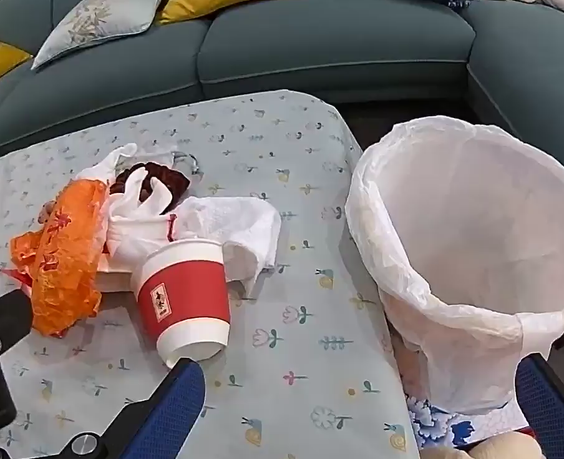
> Distance of the waste bin at pixel 483,233 from the lens? Answer in a sentence.
The estimated depth of the waste bin at pixel 483,233 from the camera is 17.6 inches.
> Camera distance of point 150,316? Answer in a sentence.
From the look of it, point 150,316 is 10.9 inches from the camera.
> What's the depth to point 95,206? Answer in a sentence.
The distance between the lens and point 95,206 is 12.1 inches.
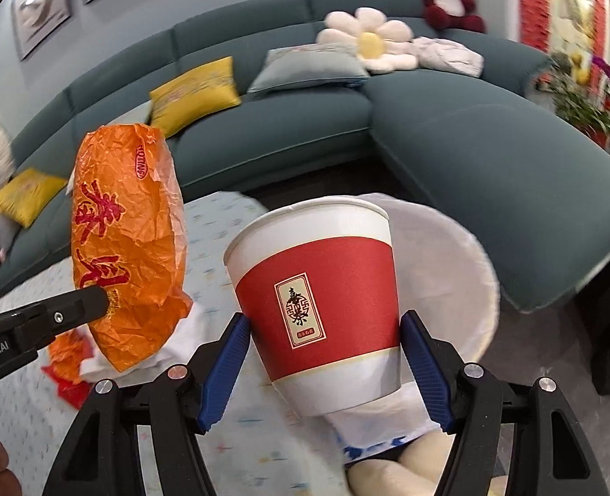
> Distance of the white-lined bin at pixel 461,261 from the lens? Answer in a sentence.
The estimated depth of the white-lined bin at pixel 461,261 from the camera is 10.7 inches.
> Camera distance of point 195,279? Answer in a sentence.
From the look of it, point 195,279 is 13.3 inches from the camera.
> What's the depth to point 207,455? Answer in a sentence.
The distance between the lens and point 207,455 is 7.4 inches.
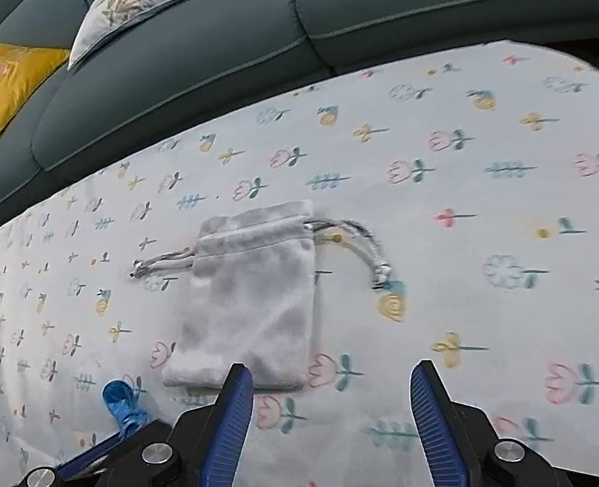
> Distance of the tape at pixel 125,404 from the lens? Answer in a sentence.
The estimated depth of the tape at pixel 125,404 from the camera is 7.5 inches.
> Camera distance of the pouch at pixel 249,311? Answer in a sentence.
From the look of it, the pouch at pixel 249,311 is 7.6 inches from the camera.
> What's the depth to point 196,348? Answer in a sentence.
The distance between the lens and point 196,348 is 7.7 inches.
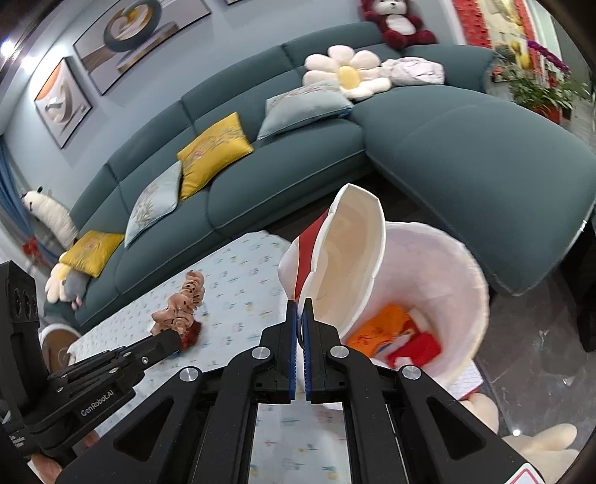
> Distance of the bin at pixel 458,298 from the lens? Answer in a sentence.
The estimated depth of the bin at pixel 458,298 from the camera is 10.0 inches.
> Camera distance of point 149,167? Answer in a sentence.
From the look of it, point 149,167 is 47.2 inches from the camera.
> What's the depth to point 310,129? Answer in a sentence.
The distance between the lens and point 310,129 is 34.3 inches.
